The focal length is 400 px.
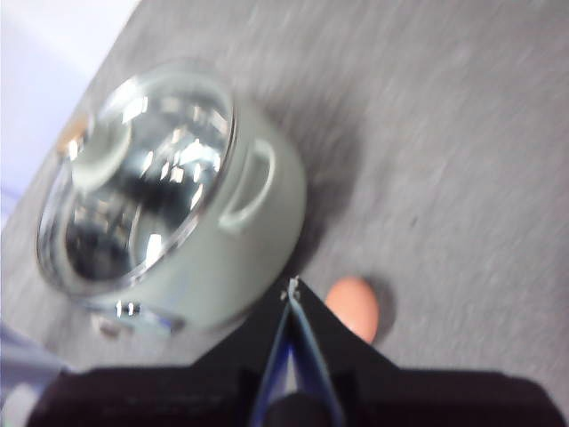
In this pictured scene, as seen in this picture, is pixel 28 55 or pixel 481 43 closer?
pixel 481 43

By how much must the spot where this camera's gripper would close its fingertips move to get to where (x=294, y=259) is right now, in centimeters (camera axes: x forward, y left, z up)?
(26.4, -0.3, -2.1)

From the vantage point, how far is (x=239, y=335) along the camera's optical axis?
9.1 centimetres

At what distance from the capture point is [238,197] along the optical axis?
1.001 ft

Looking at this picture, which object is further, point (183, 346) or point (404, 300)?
point (183, 346)

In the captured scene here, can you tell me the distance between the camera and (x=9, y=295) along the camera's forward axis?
0.670m

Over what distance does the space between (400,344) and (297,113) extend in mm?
293

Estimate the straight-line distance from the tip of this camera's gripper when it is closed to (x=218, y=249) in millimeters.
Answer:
186

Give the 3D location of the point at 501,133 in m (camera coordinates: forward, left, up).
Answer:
(0.341, -0.178, 0.066)

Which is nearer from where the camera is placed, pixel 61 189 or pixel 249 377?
pixel 249 377

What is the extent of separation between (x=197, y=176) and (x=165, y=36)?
17.98 inches

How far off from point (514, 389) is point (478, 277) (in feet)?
0.897

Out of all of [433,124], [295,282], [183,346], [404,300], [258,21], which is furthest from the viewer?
[258,21]

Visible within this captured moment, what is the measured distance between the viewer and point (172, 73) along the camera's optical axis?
1.297 ft

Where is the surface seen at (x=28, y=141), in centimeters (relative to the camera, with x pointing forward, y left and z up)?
(85.9, 56.3, 15.0)

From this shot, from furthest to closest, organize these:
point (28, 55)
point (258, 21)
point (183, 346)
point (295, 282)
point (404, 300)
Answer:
1. point (28, 55)
2. point (258, 21)
3. point (183, 346)
4. point (404, 300)
5. point (295, 282)

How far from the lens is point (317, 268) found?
0.380m

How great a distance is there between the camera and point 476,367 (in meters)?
0.280

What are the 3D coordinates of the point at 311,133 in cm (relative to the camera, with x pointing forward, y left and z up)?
(45.8, -2.3, 9.0)

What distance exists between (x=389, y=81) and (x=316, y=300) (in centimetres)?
37.1

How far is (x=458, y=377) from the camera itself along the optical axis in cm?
5.7

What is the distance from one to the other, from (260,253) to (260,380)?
26.5 cm

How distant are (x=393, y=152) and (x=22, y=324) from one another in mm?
599

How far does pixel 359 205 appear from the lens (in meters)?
0.386

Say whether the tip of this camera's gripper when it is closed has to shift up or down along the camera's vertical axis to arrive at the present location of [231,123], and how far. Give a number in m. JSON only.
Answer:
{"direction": "up", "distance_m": 0.098}

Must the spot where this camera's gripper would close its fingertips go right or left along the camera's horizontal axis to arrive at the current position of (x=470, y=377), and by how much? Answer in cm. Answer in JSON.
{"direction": "right", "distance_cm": 2.6}

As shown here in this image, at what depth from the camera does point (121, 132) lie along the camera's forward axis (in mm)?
336
